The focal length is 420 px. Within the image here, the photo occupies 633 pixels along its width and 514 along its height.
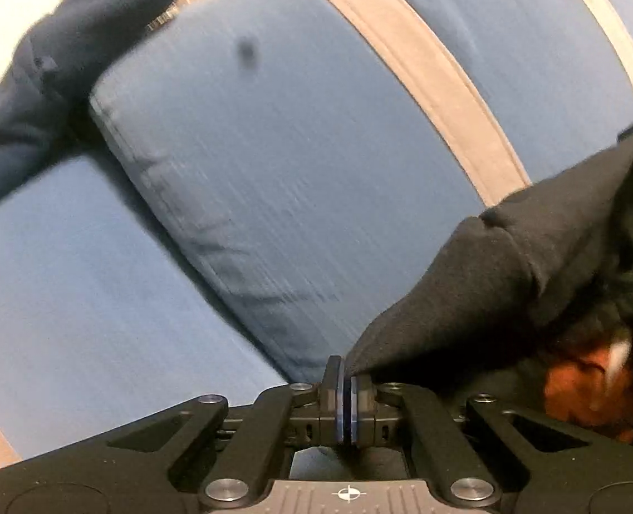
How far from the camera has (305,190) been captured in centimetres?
22.6

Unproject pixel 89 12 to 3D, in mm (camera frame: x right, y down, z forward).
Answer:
(-146, -155, 198)

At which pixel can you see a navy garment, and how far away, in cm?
(29, 96), 20.2 cm

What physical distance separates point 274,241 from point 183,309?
6.8 centimetres

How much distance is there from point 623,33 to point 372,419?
40.2 cm

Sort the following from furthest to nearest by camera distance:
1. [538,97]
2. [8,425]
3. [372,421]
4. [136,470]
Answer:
[538,97]
[8,425]
[372,421]
[136,470]

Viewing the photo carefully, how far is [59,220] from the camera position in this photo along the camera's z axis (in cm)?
22.2

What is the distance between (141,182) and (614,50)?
388 millimetres

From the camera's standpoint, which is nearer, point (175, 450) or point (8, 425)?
point (175, 450)

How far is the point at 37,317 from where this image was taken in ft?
0.665

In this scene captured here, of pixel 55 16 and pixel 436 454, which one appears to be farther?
pixel 55 16

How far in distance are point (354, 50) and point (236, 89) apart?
2.92 inches

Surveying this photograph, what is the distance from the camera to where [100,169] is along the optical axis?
0.234 meters

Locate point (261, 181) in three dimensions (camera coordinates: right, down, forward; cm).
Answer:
(-3.0, -4.1, 22.2)

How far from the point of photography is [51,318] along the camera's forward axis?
0.205 metres

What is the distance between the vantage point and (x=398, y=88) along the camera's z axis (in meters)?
0.228

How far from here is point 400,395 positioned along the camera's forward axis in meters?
0.095

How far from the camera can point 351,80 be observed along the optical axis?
0.225 m

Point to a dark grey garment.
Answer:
[564, 280]
